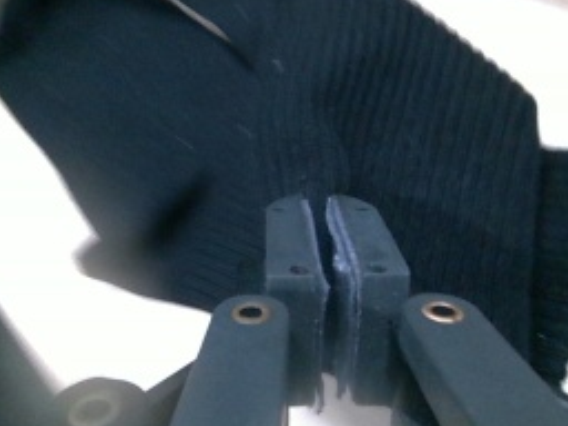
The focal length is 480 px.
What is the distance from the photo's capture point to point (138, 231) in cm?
14.1

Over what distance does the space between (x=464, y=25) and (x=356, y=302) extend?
0.351 ft

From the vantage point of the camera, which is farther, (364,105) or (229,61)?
(229,61)

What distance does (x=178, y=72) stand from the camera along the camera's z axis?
17.1 centimetres

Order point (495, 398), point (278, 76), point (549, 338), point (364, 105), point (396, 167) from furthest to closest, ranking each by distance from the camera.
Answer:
point (278, 76), point (364, 105), point (396, 167), point (549, 338), point (495, 398)

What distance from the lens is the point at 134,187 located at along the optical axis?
0.15 m

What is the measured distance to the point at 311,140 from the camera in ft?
0.41

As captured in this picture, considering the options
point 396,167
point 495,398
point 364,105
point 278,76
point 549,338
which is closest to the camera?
point 495,398

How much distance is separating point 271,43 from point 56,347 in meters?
0.12

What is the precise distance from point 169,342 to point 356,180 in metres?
0.06

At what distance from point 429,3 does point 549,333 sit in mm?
110

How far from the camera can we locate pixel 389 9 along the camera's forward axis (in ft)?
0.47

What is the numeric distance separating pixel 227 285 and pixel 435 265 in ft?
0.17

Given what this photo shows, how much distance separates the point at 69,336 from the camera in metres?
0.15

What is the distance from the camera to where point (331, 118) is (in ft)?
0.42

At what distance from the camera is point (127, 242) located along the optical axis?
0.14m

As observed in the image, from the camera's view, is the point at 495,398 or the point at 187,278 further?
the point at 187,278

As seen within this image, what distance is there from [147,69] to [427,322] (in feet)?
0.48

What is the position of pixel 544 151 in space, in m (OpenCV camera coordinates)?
(0.051, -0.012, 0.096)

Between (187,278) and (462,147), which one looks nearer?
(462,147)

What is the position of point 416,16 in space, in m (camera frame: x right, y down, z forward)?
(0.038, -0.057, 0.139)

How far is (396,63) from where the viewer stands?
12.7cm

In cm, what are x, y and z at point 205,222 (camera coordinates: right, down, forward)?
(-2.2, 0.3, 13.1)
